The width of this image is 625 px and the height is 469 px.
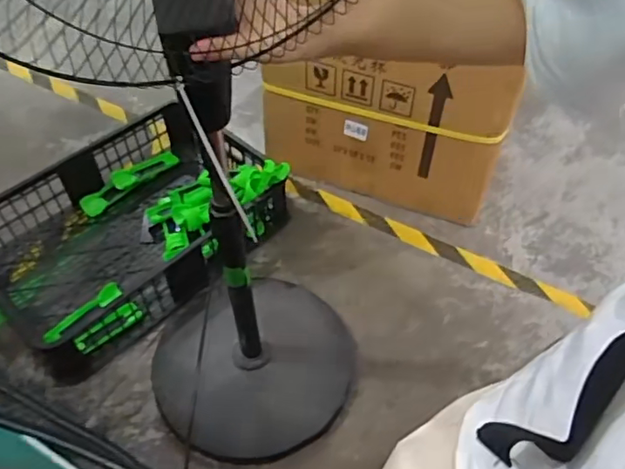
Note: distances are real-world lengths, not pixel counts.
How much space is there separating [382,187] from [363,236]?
0.123 metres

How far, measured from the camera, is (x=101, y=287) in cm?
116.5

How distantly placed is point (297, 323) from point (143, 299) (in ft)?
1.008

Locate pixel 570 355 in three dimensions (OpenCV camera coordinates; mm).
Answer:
(156, 73, 340)

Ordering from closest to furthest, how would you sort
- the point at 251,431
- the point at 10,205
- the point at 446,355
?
the point at 251,431 → the point at 446,355 → the point at 10,205

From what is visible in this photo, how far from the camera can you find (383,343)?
108.2 centimetres

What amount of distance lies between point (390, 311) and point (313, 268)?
0.633 feet

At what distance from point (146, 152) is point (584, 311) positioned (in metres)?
1.026

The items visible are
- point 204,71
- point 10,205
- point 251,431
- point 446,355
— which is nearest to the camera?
point 204,71

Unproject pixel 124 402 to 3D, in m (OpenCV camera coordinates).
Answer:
(-0.336, 0.300, 1.011)

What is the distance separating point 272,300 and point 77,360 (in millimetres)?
377

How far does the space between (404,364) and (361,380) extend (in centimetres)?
8.9

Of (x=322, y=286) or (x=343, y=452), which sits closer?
(x=343, y=452)

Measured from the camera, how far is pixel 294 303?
1.112 metres

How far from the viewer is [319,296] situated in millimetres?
1141

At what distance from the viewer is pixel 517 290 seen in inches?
45.74

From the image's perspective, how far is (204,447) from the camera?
94.2 cm

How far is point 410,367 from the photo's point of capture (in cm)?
106.0

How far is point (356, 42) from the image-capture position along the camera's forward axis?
17.78 inches

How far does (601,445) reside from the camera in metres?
0.283

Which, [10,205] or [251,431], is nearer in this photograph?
[251,431]

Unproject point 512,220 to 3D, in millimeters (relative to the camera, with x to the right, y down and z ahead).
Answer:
(459, -31, 1289)
